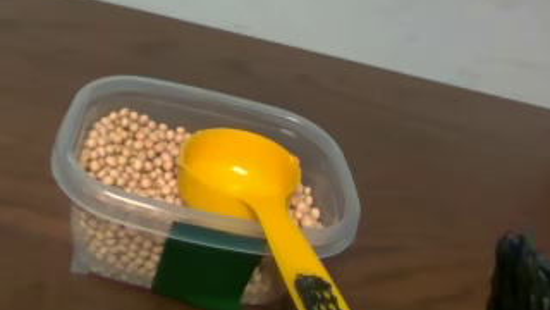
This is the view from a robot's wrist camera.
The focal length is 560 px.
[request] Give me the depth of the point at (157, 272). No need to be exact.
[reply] Around 28 cm.
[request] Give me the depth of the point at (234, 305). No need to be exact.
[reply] Around 30 cm.
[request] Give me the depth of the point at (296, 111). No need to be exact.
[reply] Around 51 cm.
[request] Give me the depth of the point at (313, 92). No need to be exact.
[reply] Around 56 cm.
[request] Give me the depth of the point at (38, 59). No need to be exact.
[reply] Around 45 cm.
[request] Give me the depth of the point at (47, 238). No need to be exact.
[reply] Around 30 cm.
